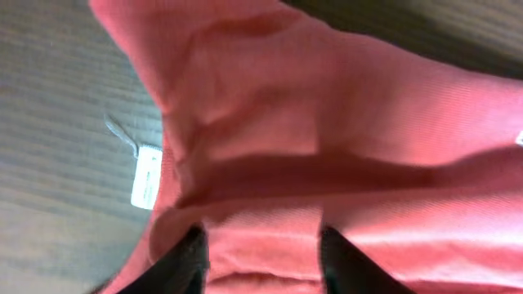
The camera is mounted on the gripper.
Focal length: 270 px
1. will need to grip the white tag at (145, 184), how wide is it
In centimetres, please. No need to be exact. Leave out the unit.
1
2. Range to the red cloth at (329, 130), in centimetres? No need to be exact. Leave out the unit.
10
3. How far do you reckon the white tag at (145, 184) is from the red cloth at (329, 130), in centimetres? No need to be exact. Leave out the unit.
9
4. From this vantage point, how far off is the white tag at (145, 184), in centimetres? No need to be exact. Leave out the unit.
12
